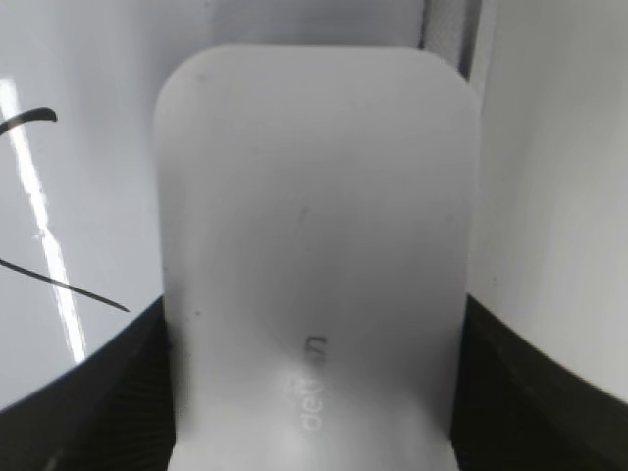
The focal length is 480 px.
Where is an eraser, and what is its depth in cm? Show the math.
Position in the image: (315, 216)
Edges: (163, 258), (466, 258)
Size in pixels = 466 - 163 = 303 px
Actual size ≈ 5.9 cm
Depth = focal length * actual size / size in pixels = 480 * 5.9 / 303 = 9.3 cm
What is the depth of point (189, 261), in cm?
9.3
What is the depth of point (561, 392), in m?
0.07
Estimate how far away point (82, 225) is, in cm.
16.4
